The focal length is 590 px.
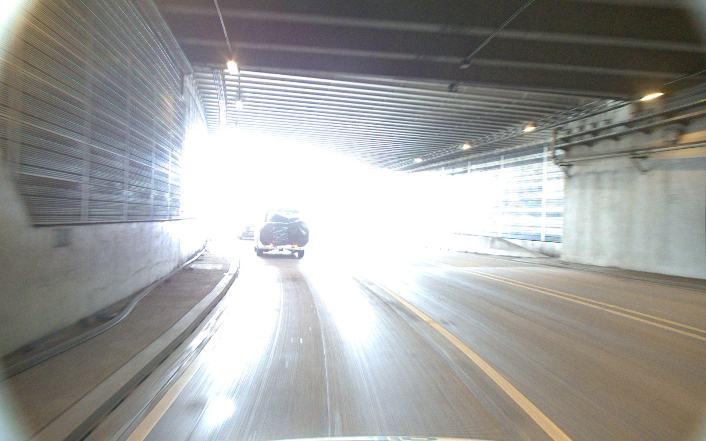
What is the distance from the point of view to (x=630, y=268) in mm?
18022

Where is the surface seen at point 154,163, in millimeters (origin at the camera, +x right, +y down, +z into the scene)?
(-4067, -1019, 11827)

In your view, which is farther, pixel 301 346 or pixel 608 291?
pixel 608 291

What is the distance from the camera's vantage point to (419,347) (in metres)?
7.06

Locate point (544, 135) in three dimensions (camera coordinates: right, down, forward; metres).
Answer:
(7.99, -3.35, 25.59)

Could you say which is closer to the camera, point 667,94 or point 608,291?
point 608,291

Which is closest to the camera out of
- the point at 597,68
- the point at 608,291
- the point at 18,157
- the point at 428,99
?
the point at 18,157

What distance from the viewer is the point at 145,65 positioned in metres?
10.8

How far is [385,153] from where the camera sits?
3512 centimetres

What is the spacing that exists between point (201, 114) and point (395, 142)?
12.2 metres

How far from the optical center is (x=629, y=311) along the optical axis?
9693 millimetres

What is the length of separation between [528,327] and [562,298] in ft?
11.0

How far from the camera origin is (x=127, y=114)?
32.0ft

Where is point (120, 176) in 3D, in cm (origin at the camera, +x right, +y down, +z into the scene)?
(-379, -61, 944)

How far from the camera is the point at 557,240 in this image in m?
25.1

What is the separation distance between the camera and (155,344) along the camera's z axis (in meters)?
6.75

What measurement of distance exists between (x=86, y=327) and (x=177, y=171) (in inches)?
302

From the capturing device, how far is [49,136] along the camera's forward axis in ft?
21.9

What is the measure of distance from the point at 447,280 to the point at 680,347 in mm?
7822

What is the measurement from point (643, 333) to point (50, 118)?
25.6 ft

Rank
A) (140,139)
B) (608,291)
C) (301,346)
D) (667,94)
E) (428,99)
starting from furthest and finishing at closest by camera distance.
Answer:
(428,99)
(667,94)
(608,291)
(140,139)
(301,346)

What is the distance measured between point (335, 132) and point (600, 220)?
12493 mm

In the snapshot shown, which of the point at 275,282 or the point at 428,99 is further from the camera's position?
the point at 428,99
